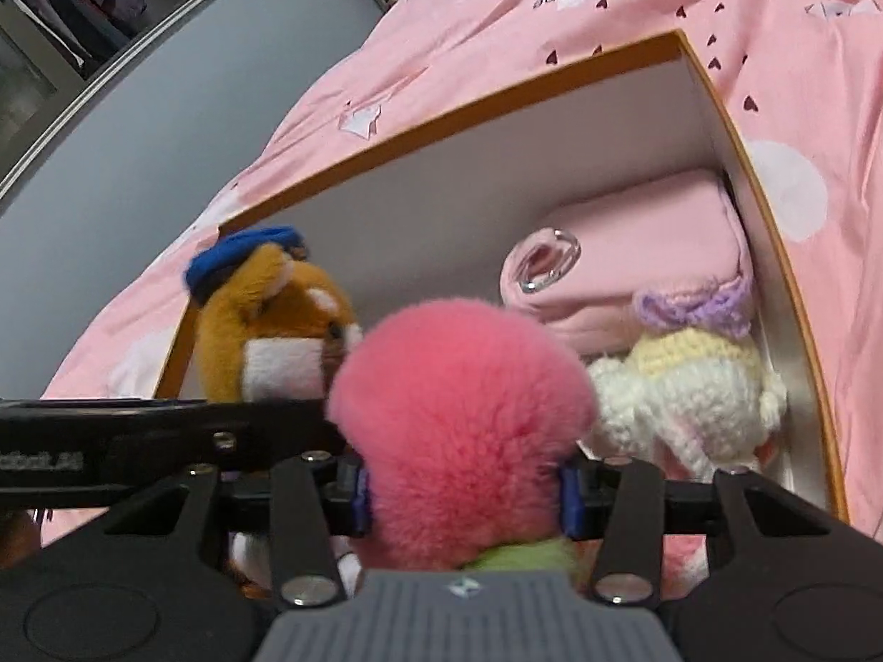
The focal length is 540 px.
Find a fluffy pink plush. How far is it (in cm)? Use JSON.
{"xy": [463, 406], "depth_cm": 10.6}
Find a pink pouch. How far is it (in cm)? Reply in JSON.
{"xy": [654, 257], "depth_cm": 22.3}
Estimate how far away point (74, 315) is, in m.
1.12
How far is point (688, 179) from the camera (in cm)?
24.8
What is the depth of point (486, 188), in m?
0.28
